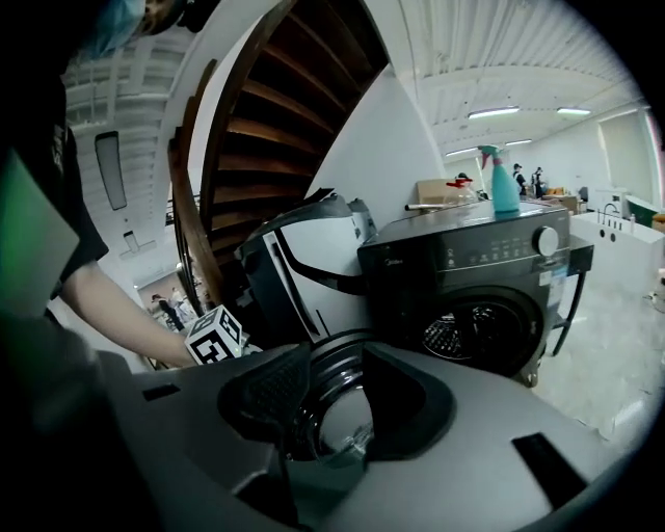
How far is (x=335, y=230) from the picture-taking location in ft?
2.215

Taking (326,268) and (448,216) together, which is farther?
(326,268)

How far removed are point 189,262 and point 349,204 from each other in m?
2.129

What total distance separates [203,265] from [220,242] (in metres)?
0.372

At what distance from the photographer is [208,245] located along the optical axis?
1.135 m

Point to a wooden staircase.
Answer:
(290,113)

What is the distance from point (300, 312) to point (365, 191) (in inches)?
57.40

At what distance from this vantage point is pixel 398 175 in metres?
1.439

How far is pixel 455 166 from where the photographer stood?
3682 millimetres

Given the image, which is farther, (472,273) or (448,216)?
(448,216)

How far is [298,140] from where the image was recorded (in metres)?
1.233

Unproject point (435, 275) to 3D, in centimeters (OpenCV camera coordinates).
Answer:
(24.6, 1.9, 34.6)

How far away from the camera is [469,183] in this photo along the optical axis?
2.486ft

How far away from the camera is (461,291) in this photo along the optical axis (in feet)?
1.066

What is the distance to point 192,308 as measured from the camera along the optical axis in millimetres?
2105

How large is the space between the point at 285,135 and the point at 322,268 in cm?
127.3

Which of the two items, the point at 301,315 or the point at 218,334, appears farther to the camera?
the point at 301,315

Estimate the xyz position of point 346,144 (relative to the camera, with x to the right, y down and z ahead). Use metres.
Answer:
(0.123, -1.367, 1.472)
